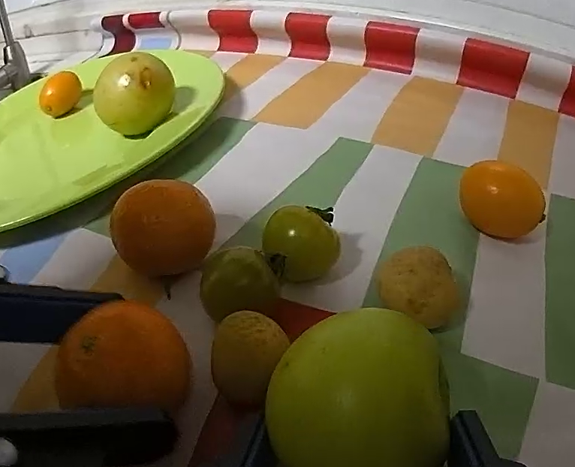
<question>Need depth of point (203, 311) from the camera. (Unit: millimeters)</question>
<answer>168mm</answer>
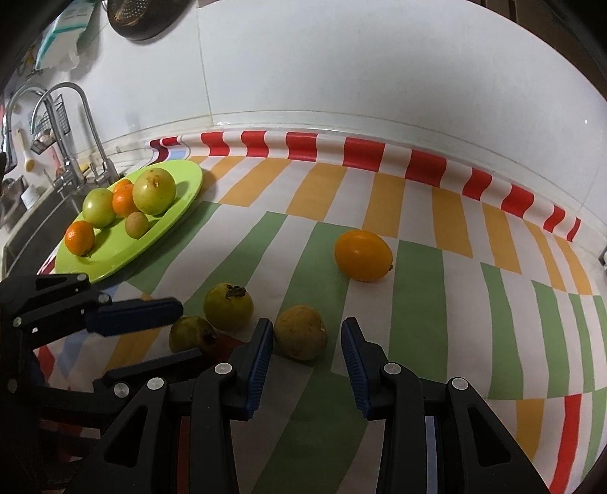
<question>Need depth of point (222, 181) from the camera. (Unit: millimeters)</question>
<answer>252mm</answer>
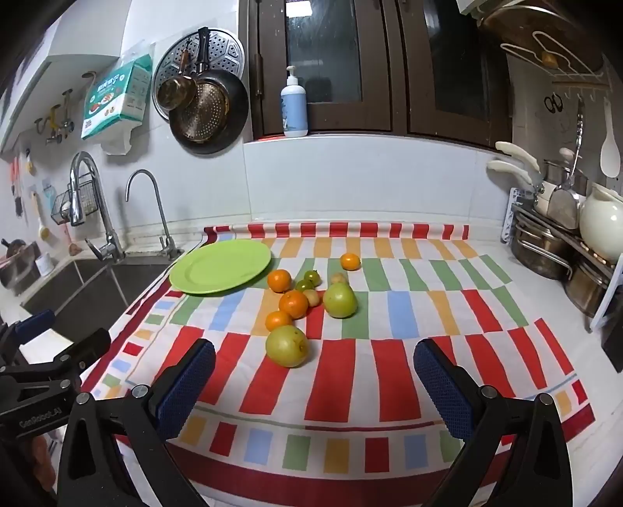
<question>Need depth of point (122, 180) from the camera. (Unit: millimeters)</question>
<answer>570mm</answer>
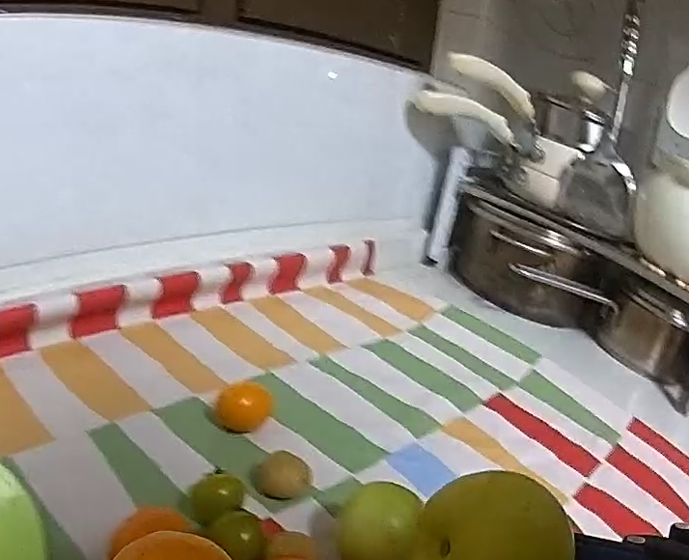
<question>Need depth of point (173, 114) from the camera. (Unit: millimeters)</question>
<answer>455mm</answer>
